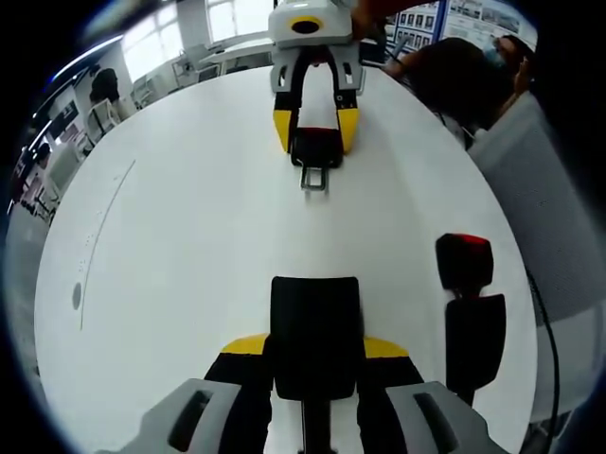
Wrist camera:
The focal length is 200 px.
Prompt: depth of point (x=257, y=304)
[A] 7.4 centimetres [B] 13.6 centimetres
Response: B

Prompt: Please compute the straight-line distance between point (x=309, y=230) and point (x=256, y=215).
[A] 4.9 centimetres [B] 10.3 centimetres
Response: A

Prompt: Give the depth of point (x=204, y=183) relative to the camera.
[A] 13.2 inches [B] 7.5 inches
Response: B

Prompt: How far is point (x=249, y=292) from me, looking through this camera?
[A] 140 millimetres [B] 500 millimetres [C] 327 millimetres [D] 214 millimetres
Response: A

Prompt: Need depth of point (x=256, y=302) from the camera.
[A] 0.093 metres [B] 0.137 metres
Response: B

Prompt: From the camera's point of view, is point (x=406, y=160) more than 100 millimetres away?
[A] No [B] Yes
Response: B

